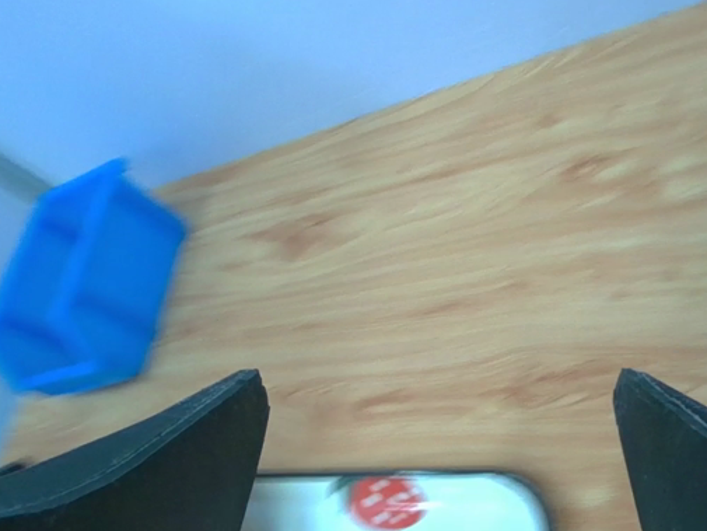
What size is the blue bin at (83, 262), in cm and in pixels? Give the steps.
Real size ≈ 24.6 cm
Edges: (42, 391), (132, 187)
Apparent size = √((132 - 42)² + (391 - 187)²) = 223 px
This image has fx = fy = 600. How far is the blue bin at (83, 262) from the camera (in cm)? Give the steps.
Distance from the camera = focal length × real size / apparent size = 600 × 24.6 / 223 = 66.2 cm
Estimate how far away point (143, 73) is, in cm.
65.5
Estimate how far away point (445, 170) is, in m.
0.57
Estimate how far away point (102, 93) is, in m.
0.69
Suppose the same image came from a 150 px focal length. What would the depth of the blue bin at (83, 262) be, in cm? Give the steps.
Distance from the camera = focal length × real size / apparent size = 150 × 24.6 / 223 = 16.5 cm
